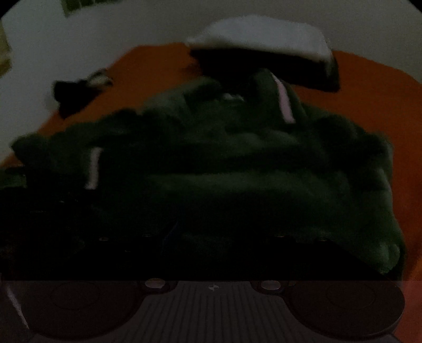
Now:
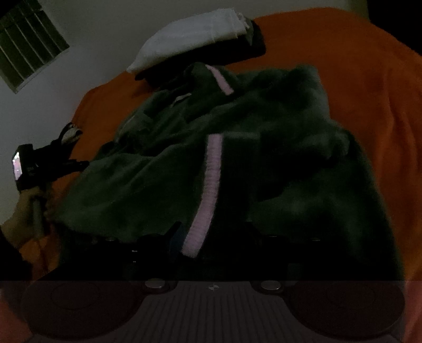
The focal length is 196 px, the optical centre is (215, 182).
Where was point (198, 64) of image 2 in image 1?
[267, 73]
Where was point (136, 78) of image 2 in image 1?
[190, 54]
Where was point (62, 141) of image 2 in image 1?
[89, 84]
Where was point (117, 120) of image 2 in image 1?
[151, 90]
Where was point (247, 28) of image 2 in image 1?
[331, 58]
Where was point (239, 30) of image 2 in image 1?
[323, 56]
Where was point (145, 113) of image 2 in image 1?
[184, 98]
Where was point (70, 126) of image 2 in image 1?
[103, 72]
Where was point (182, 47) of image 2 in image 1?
[254, 44]
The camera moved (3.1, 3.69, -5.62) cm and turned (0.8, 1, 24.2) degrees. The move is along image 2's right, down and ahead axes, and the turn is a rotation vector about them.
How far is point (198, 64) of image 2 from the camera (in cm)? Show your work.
In image 1: (267, 73)
Lens distortion: too large to triangulate
Estimated depth ~ 34.3 cm
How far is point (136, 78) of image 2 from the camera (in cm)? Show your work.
In image 1: (190, 54)
Lens distortion: too large to triangulate
Estimated depth ~ 48.4 cm
